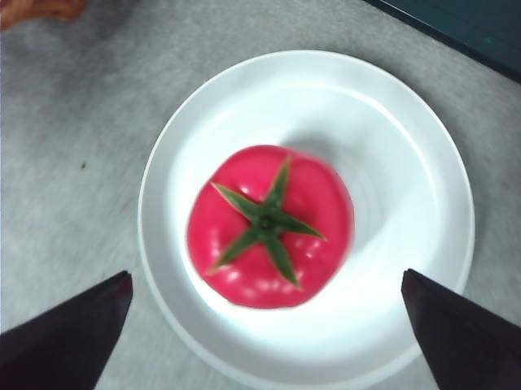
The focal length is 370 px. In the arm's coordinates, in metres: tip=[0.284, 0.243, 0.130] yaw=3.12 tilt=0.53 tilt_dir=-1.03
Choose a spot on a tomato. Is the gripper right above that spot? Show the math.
Tomato: pixel (270, 233)
Where the gripper would land: (287, 271)
Gap right in the image: about -0.007 m
Gap up in the image: about 0.015 m
Image right, in the arm's axes = (cos(yaw), sin(yaw)) = (cos(3.12), sin(3.12)) = (-1.000, 0.022)
Image up, in the arm's axes = (-sin(yaw), cos(yaw)) = (-0.022, -1.000)
Move = gap right * image right + gap up * image up = -0.007 * (-1.000, 0.022) + 0.015 * (-0.022, -1.000) = (0.007, -0.015) m
Target = tip + move = (0.284, 0.243) + (0.007, -0.015) = (0.291, 0.228) m
Distance to move = sqrt(0.007^2 + (-0.015)^2) = 0.017 m
Lined up (within 0.02 m)? 0.017 < 0.02, so yes
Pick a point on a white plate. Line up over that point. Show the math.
White plate: pixel (331, 106)
Where the gripper would land: (287, 271)
Gap right in the image: about 0.010 m
Gap up in the image: about 0.087 m
Image right, in the arm's axes = (cos(yaw), sin(yaw)) = (cos(3.12), sin(3.12)) = (-1.000, 0.022)
Image up, in the arm's axes = (-sin(yaw), cos(yaw)) = (-0.022, -1.000)
Move = gap right * image right + gap up * image up = 0.010 * (-1.000, 0.022) + 0.087 * (-0.022, -1.000) = (-0.012, -0.087) m
Target = tip + move = (0.284, 0.243) + (-0.012, -0.087) = (0.272, 0.156) m
Distance to move = sqrt((-0.012)^2 + (-0.087)^2) = 0.088 m
Lined up to begin with (within 0.02 m)? 0.088 >= 0.02, so no
